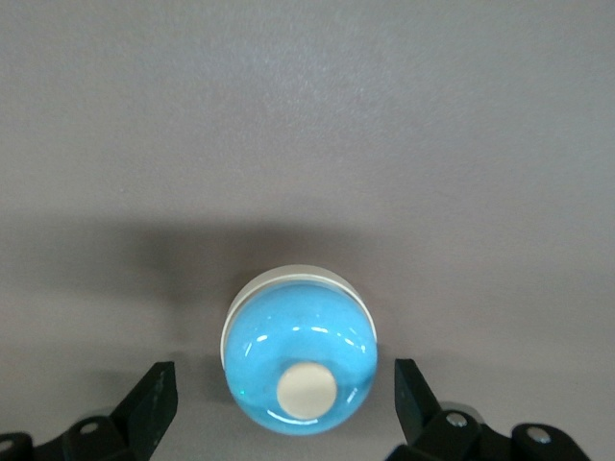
I'm about to grab the bell at <300, 363>. How wide is it? 5.6 cm or so.
Quick one: depth of the bell at <300, 363>? That's 11.9 cm.
